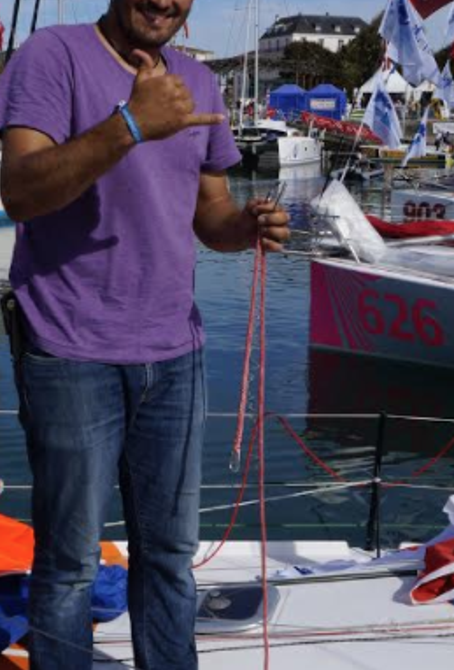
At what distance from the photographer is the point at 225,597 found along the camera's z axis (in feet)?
10.4

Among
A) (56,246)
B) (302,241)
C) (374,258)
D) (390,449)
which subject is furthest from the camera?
(302,241)

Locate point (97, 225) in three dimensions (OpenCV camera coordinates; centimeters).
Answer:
(-27, -23, 213)

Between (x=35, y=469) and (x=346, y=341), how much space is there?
948cm

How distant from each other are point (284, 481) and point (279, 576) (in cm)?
438

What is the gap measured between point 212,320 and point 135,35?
38.9ft

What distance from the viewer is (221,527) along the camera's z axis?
21.9 ft

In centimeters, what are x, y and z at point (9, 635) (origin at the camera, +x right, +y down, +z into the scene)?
(-56, 77, 271)

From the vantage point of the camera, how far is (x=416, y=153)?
1400cm

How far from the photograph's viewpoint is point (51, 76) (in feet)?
6.70

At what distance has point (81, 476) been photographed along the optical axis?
2.18m

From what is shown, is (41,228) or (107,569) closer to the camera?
(41,228)

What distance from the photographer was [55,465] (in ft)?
7.14

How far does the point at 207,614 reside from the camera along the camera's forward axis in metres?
3.05

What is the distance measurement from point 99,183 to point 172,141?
21cm

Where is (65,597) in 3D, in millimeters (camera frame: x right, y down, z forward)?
(-346, 559, 2262)

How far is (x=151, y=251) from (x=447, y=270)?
9154 mm

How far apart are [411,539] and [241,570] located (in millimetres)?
3390

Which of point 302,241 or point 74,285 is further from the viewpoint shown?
point 302,241

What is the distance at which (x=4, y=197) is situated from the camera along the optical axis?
198 cm

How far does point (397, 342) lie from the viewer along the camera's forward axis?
11.2 m

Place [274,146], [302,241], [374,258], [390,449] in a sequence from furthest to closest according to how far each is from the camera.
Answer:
[274,146] > [302,241] > [374,258] > [390,449]
